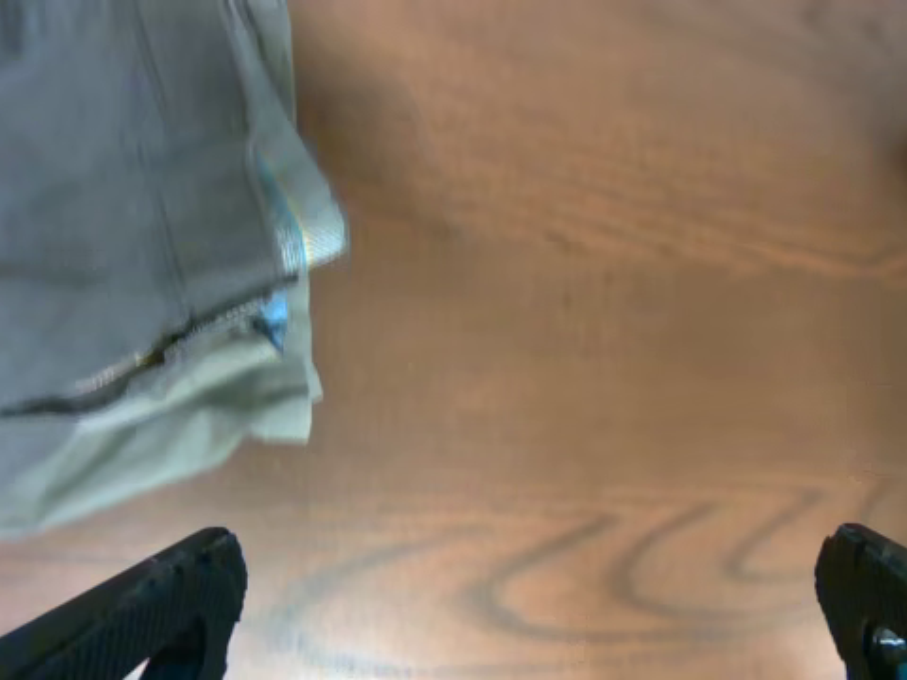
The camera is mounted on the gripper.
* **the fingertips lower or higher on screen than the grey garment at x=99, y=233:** lower
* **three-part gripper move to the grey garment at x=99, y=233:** left 16.4 centimetres, then up 0.7 centimetres, then forward 15.4 centimetres
